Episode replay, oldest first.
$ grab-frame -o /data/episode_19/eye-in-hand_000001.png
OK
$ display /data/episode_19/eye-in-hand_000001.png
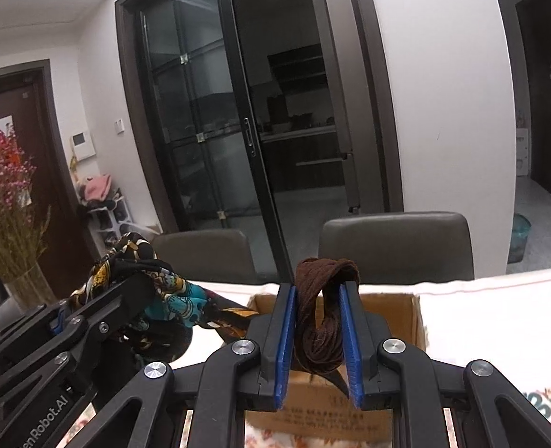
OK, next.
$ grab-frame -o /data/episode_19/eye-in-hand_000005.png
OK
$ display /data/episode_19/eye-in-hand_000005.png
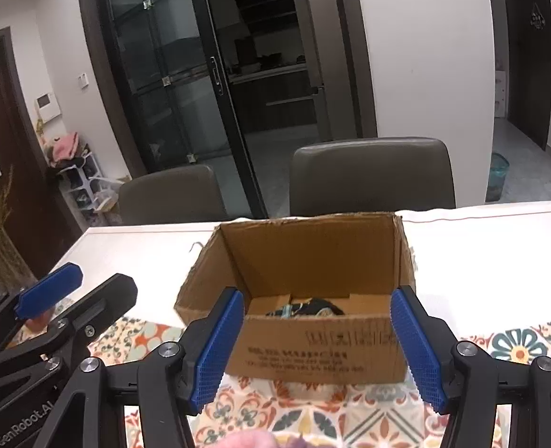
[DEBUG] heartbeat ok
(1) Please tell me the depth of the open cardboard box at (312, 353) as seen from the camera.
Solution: About 0.260 metres.
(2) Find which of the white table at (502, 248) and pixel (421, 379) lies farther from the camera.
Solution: The white table at (502, 248).
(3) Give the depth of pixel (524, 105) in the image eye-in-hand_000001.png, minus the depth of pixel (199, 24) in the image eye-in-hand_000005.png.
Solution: 1.009 metres.
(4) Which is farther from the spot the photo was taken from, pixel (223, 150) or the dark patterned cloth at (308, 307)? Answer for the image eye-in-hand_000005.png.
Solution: Pixel (223, 150).
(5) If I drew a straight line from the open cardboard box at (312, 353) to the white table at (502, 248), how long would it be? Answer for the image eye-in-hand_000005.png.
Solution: About 0.381 metres.
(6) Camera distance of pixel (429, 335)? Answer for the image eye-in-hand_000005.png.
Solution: About 0.078 metres.
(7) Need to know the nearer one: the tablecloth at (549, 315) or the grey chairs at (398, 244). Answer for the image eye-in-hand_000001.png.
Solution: The tablecloth.
